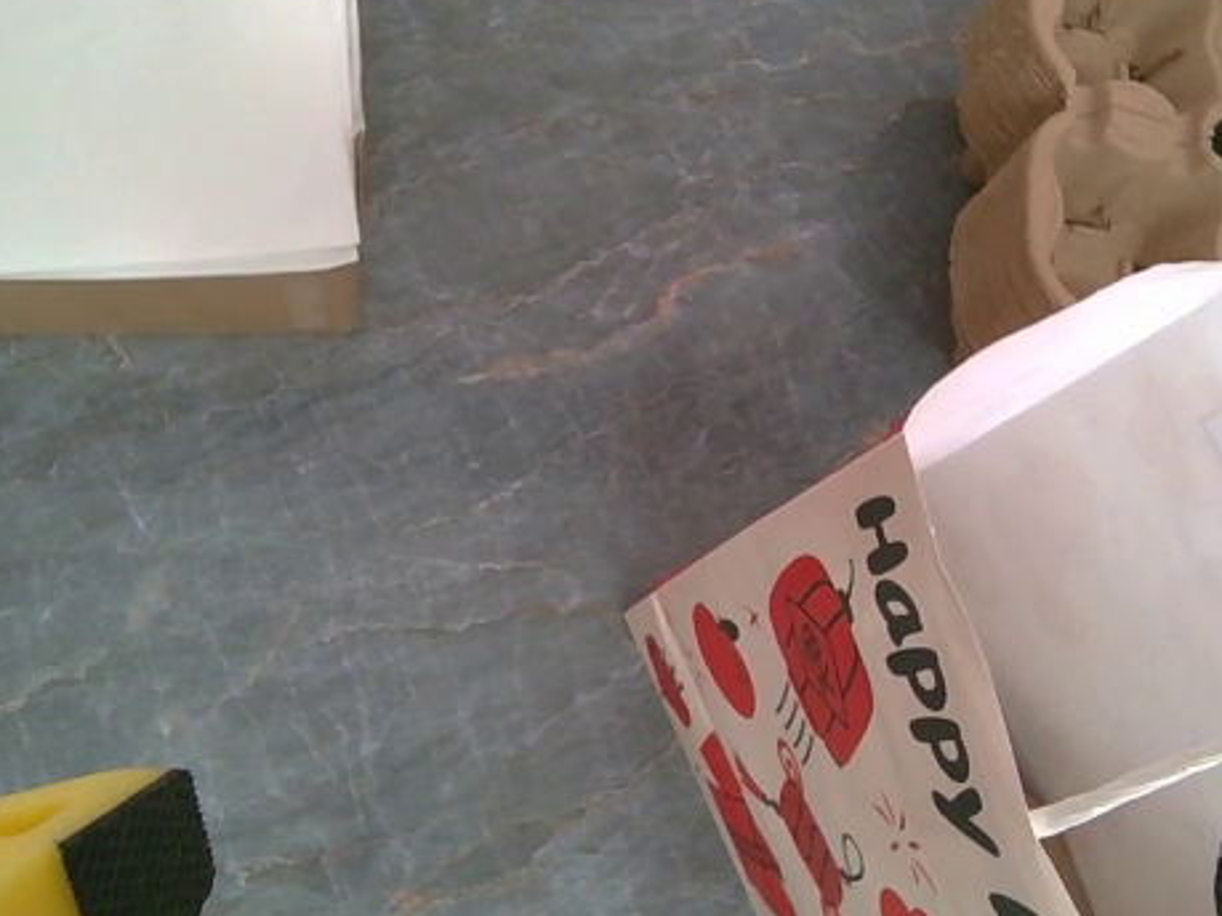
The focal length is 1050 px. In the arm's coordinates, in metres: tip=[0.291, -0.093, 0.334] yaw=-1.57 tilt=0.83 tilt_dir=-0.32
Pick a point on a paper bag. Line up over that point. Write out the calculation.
Paper bag: pixel (1135, 544)
Spot straight below the gripper: (447, 796)
Offset right in the image ≈ 0.179 m
Offset up in the image ≈ 0.068 m
Image right, in the arm's axes = (cos(yaw), sin(yaw)) = (cos(-1.57), sin(-1.57)) = (0.001, -1.000)
Image up, in the arm's axes = (-sin(yaw), cos(yaw)) = (1.000, 0.001)
Move = offset right × image right + offset up × image up = 0.179 × (0.001, -1.000) + 0.068 × (1.000, 0.001) = (0.068, -0.179) m
Target = tip + move = (0.291, -0.093) + (0.068, -0.179) = (0.359, -0.272) m
Distance to move = √(0.068² + (-0.179)²) = 0.191 m
Lined up before moving (within 0.02 m)? 0.191 ≥ 0.02, so no
